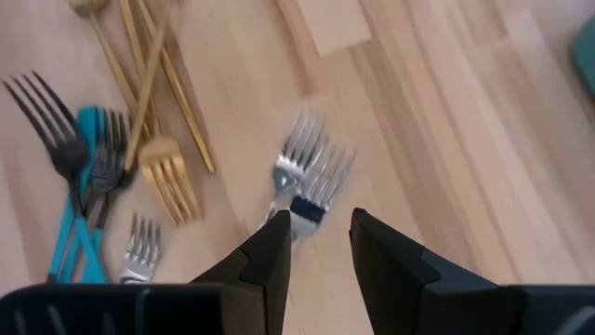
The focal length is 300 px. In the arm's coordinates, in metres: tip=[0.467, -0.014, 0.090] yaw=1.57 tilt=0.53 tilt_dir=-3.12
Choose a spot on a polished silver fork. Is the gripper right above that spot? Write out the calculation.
Polished silver fork: pixel (300, 153)
Where the gripper would land: (314, 221)
Offset right in the picture ≈ -0.008 m
Offset up in the picture ≈ 0.046 m
Picture right, in the arm's axes = (cos(yaw), sin(yaw)) = (cos(1.57), sin(1.57)) = (0.001, 1.000)
Picture up, in the arm's axes = (-sin(yaw), cos(yaw)) = (-1.000, 0.001)
Move = offset right × picture right + offset up × picture up = -0.008 × (0.001, 1.000) + 0.046 × (-1.000, 0.001) = (-0.046, -0.008) m
New position = tip + move = (0.467, -0.014) + (-0.046, -0.008) = (0.421, -0.022) m
Length of the move = √((-0.046)² + (-0.008)²) = 0.047 m
Lined up (within 0.02 m)? 0.047 ≥ 0.02, so no
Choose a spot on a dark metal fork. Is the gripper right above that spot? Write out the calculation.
Dark metal fork: pixel (59, 131)
Where the gripper would land: (314, 221)
Offset right in the picture ≈ -0.173 m
Offset up in the picture ≈ 0.059 m
Picture right, in the arm's axes = (cos(yaw), sin(yaw)) = (cos(1.57), sin(1.57)) = (0.001, 1.000)
Picture up, in the arm's axes = (-sin(yaw), cos(yaw)) = (-1.000, 0.001)
Move = offset right × picture right + offset up × picture up = -0.173 × (0.001, 1.000) + 0.059 × (-1.000, 0.001) = (-0.059, -0.173) m
New position = tip + move = (0.467, -0.014) + (-0.059, -0.173) = (0.408, -0.187) m
Length of the move = √((-0.059)² + (-0.173)²) = 0.183 m
Lined up (within 0.02 m)? 0.183 ≥ 0.02, so no
